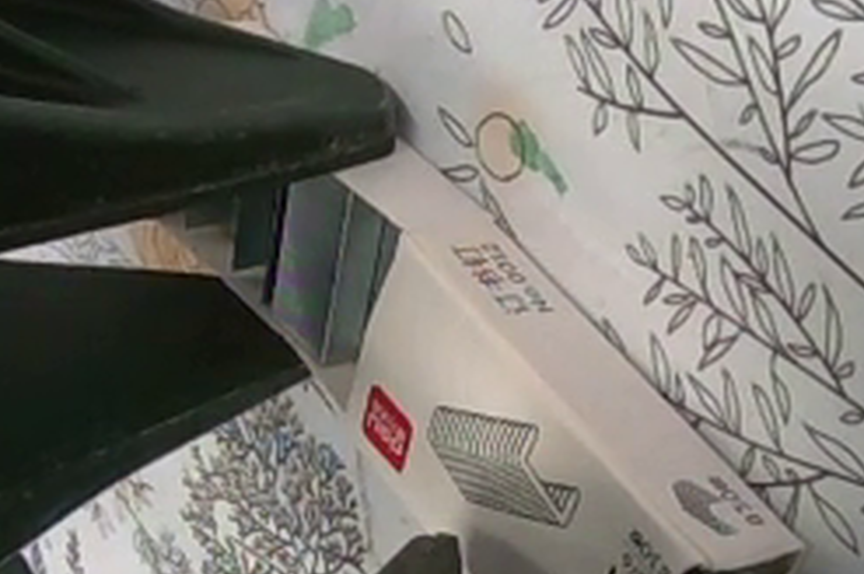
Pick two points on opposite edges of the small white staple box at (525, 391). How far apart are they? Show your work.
Real size ≈ 3.1 cm
Opposite edges: (403, 497), (597, 331)
Apparent size = √((597 − 403)² + (497 − 331)²) = 255 px
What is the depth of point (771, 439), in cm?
14.1
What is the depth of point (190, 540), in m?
0.241
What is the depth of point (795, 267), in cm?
13.4
